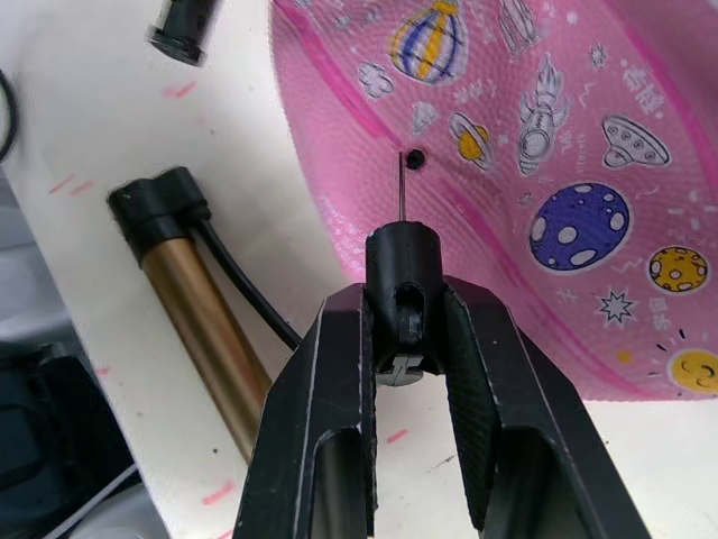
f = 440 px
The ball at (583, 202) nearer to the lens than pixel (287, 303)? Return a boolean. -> true
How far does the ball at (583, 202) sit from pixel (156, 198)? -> 20.2 centimeters
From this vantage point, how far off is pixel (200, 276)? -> 22.4 centimeters
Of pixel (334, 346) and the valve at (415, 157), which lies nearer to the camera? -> pixel (334, 346)
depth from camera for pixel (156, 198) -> 22.9 centimeters
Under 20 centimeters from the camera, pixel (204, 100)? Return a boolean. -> false
